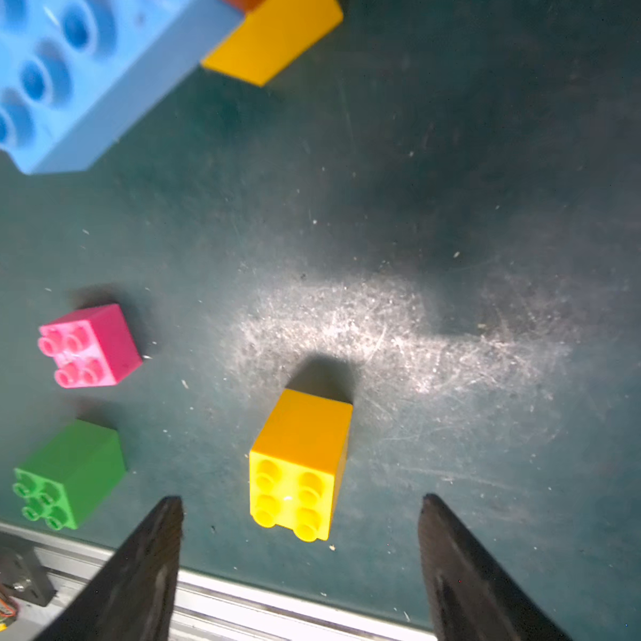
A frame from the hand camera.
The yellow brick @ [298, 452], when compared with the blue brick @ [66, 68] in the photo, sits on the right.
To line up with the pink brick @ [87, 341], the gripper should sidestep left.
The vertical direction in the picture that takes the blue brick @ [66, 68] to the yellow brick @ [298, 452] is down.
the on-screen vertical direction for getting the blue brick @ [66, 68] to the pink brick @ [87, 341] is down
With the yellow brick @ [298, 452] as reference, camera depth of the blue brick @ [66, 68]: closer.
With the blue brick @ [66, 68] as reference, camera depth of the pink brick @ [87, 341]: farther.
